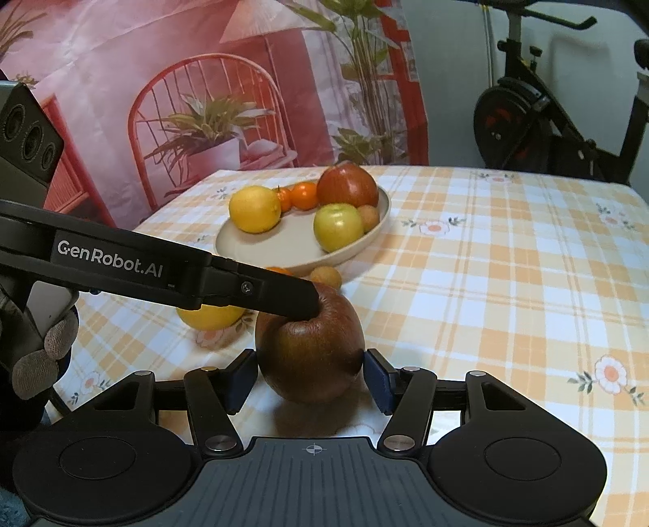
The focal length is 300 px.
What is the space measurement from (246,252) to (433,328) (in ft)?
0.71

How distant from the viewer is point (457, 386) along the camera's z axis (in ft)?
0.28

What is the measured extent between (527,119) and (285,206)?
1.09m

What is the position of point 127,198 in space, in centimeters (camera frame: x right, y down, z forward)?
(-47.0, -21.7, 65.5)

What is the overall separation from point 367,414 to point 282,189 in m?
0.29

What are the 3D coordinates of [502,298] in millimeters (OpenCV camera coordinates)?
(144, 12, 195)

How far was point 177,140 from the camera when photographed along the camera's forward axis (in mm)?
640

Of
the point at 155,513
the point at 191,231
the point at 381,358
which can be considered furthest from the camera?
the point at 191,231

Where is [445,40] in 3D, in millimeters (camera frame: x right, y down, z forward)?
(638, -1149, 976)

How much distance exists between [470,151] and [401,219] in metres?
1.36

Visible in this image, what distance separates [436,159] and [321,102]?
890mm

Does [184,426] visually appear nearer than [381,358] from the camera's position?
No

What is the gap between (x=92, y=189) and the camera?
0.59m

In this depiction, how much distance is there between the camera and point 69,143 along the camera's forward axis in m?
0.50

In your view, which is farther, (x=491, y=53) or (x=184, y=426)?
(x=491, y=53)

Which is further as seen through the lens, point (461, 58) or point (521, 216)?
point (461, 58)

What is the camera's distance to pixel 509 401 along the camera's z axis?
6.8 centimetres

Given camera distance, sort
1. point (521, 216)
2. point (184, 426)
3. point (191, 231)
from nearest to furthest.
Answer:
point (184, 426) → point (521, 216) → point (191, 231)

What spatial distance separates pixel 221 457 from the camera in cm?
5.5

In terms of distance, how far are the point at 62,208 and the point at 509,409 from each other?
88.3 centimetres

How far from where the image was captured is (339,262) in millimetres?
259

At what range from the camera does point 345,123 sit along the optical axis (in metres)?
0.81

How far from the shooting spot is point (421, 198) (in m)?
0.34
